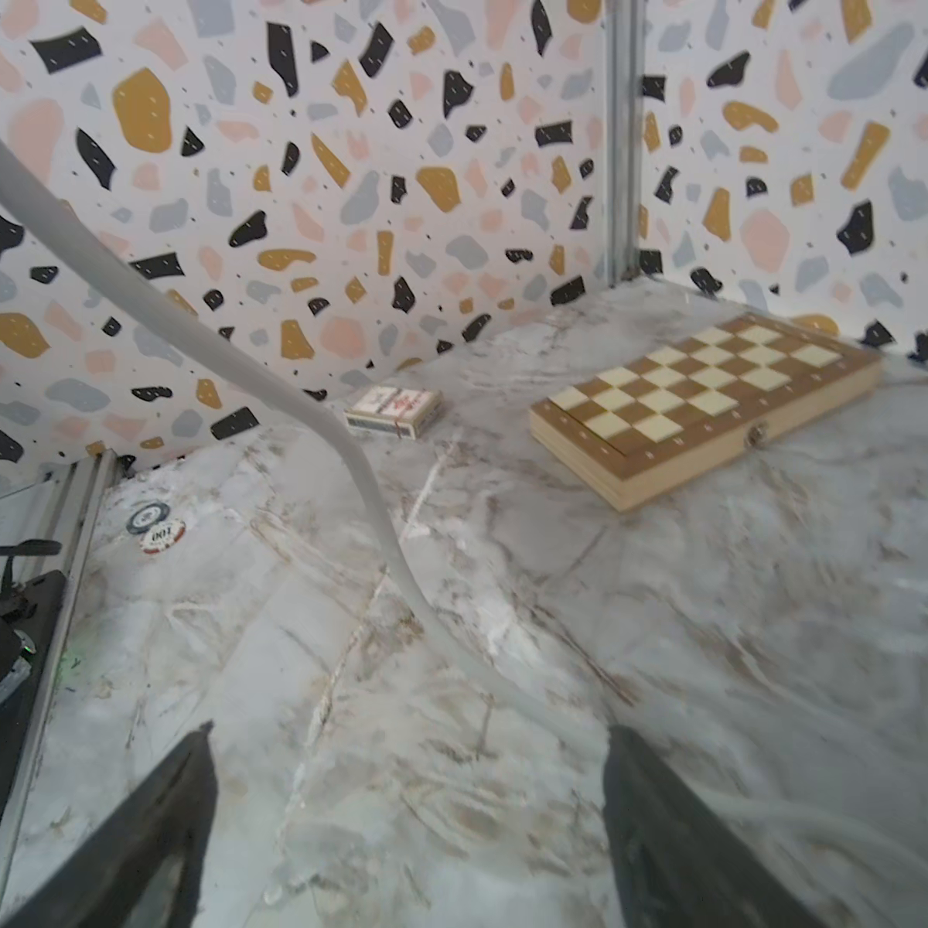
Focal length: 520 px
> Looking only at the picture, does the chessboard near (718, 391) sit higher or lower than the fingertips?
Higher.
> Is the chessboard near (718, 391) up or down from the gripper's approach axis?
Down.
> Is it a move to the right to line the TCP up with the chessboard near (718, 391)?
Yes.
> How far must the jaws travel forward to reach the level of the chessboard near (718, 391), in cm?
32.5 cm.
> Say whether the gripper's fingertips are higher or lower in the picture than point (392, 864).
Higher.
